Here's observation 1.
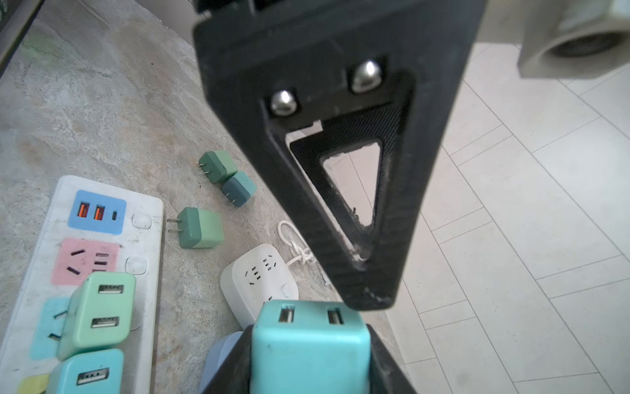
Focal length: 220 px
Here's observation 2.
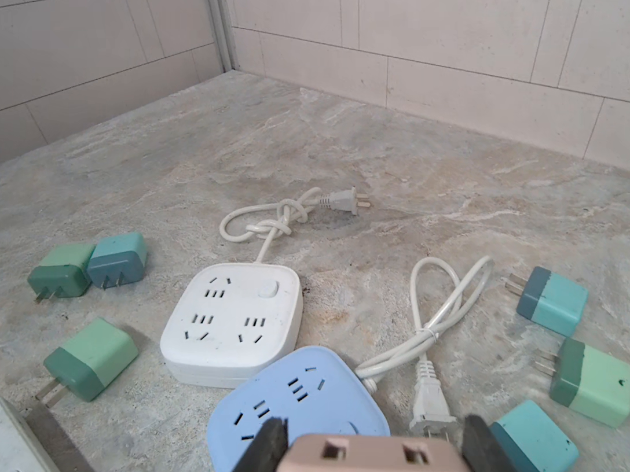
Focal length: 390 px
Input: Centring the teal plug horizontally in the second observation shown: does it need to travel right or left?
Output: left
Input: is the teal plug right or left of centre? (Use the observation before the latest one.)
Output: left
